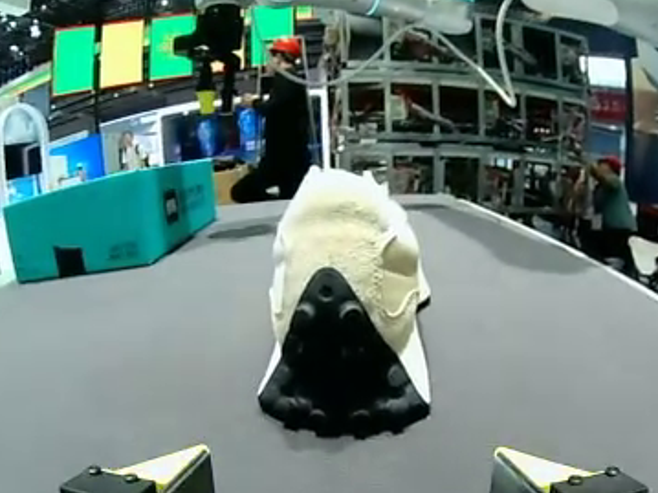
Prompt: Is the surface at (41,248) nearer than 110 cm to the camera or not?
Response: Yes

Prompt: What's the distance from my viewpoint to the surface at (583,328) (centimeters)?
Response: 26.1

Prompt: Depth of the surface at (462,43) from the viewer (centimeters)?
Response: 219.8

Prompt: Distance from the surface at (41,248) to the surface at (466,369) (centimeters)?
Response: 63.7

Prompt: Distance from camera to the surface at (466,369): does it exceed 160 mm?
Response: Yes

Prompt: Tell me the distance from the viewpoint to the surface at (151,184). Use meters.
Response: 0.536

